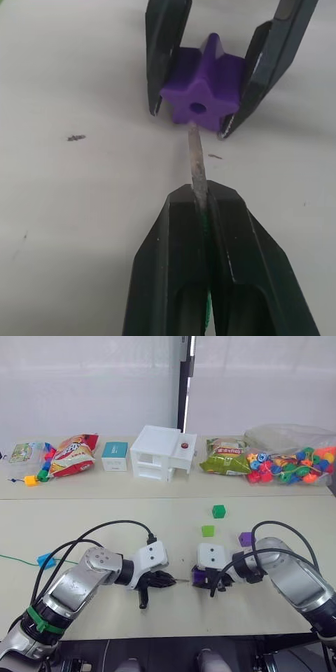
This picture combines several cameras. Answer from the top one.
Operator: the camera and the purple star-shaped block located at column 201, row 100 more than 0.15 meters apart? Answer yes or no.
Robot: no
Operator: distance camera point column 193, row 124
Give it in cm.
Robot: It's about 13.0 centimeters away.
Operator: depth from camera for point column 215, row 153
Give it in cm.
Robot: It's 12.7 centimeters away.
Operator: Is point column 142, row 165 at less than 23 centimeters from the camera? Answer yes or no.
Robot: yes
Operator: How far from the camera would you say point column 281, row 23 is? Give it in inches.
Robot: Roughly 4.1 inches from the viewpoint.
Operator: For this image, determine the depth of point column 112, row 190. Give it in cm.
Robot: I'd say 11.4 centimeters.
